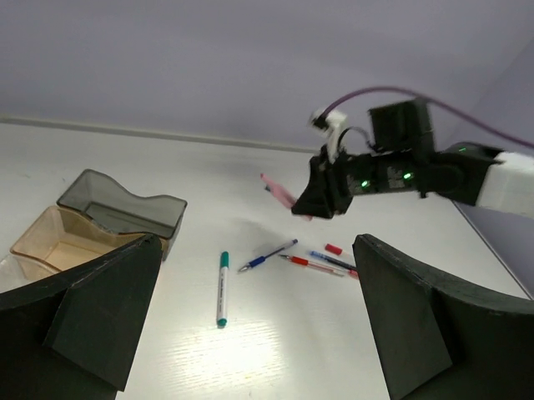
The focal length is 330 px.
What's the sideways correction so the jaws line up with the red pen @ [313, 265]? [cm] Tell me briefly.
From here, 8.3 cm right.
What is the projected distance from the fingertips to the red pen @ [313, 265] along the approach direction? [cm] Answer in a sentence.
It's 19.6 cm.
